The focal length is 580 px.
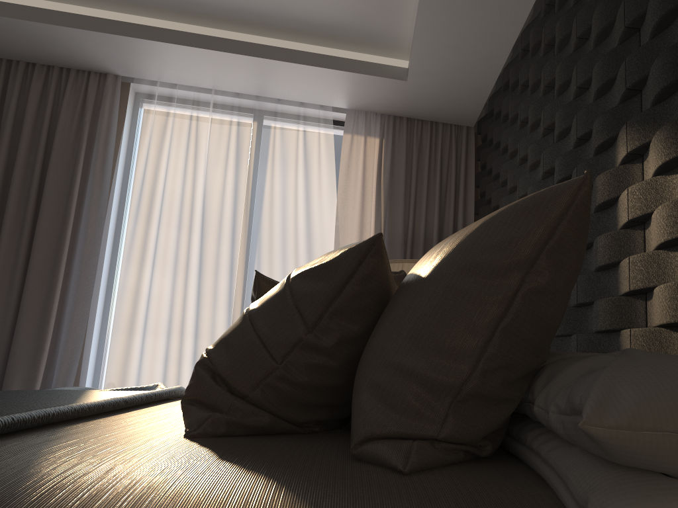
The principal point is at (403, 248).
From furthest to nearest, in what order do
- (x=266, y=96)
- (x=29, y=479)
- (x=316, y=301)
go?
(x=266, y=96) > (x=316, y=301) > (x=29, y=479)

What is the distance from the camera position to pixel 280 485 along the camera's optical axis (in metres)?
0.74

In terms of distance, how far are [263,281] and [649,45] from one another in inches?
49.1

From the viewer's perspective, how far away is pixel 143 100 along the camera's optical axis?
12.6ft

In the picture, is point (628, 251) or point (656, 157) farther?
point (628, 251)

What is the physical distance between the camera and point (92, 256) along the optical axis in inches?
140

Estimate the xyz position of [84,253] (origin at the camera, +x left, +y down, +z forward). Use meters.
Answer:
(1.94, 0.03, 3.54)

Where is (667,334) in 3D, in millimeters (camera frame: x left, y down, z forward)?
(-655, 214, 1446)

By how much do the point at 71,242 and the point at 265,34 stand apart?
1.75 m

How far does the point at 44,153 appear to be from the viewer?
362cm

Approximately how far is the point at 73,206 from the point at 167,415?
2.67 metres

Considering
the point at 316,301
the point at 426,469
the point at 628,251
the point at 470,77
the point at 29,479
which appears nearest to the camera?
the point at 29,479

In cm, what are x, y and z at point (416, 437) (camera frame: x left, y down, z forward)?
(-2, 29, 90)

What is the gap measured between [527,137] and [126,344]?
8.77 feet

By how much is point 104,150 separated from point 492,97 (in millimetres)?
2503

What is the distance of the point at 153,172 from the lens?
12.4ft

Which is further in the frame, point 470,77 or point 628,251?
point 470,77

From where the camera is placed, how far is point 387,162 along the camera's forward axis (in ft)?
13.5

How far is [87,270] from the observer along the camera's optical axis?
3.54m

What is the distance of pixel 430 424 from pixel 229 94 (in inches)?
140

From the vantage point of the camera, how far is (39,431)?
1050 millimetres

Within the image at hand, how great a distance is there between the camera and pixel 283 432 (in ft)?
3.81

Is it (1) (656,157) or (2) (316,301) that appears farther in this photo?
(1) (656,157)
